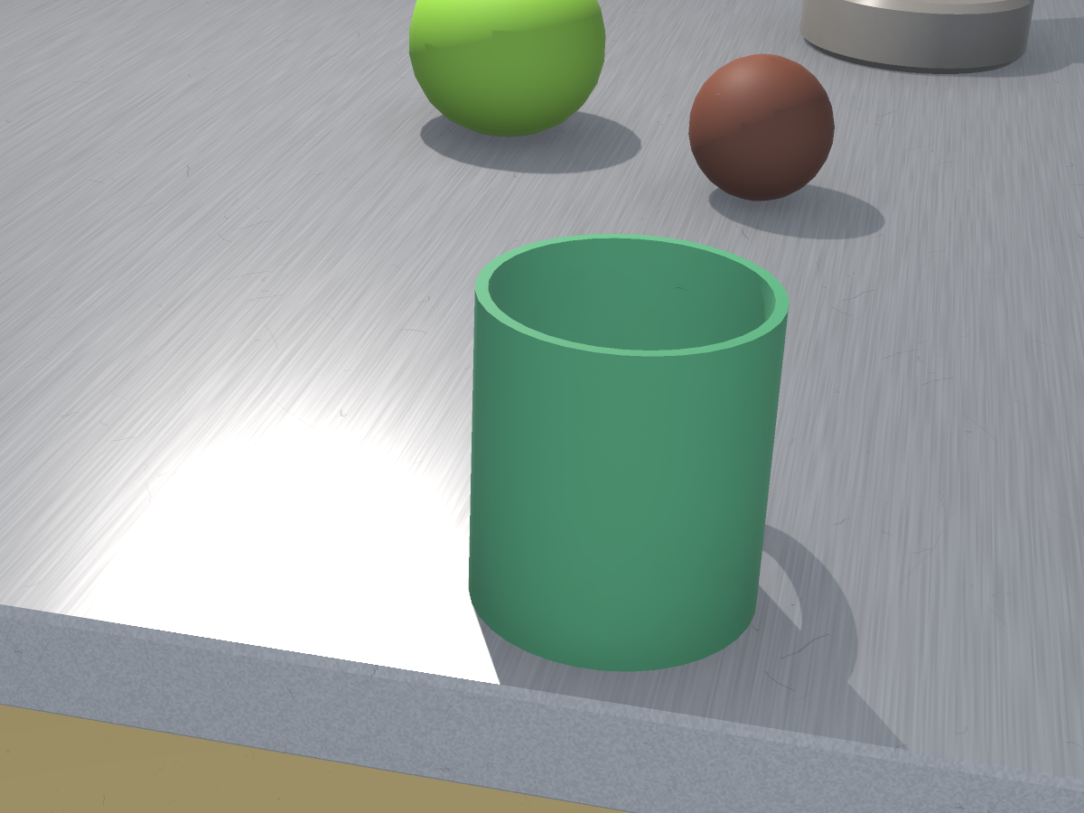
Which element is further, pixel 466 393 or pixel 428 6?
pixel 428 6

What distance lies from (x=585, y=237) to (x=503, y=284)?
2.7 centimetres

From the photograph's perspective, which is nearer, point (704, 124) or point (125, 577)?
point (125, 577)

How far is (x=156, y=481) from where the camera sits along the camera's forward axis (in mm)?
477

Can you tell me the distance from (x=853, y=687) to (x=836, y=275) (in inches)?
10.00

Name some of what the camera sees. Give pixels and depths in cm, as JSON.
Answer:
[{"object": "ball", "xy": [761, 127], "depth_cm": 66.1}]

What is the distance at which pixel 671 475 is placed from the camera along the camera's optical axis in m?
0.38

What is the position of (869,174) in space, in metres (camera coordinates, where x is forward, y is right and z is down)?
(0.731, 0.136, -0.096)

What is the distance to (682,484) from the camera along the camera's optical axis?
386 mm

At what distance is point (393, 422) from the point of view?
1.686 feet

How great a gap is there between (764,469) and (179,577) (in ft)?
0.48

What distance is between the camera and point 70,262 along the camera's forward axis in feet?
2.01

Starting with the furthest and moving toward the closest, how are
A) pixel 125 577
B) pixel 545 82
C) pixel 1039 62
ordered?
pixel 1039 62
pixel 545 82
pixel 125 577

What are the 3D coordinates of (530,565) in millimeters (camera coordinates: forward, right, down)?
(401, -3, 36)

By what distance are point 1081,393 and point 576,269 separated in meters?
0.20

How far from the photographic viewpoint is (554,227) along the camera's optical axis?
66.2 centimetres

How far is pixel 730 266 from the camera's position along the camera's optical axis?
0.42 m

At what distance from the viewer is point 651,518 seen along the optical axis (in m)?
0.39
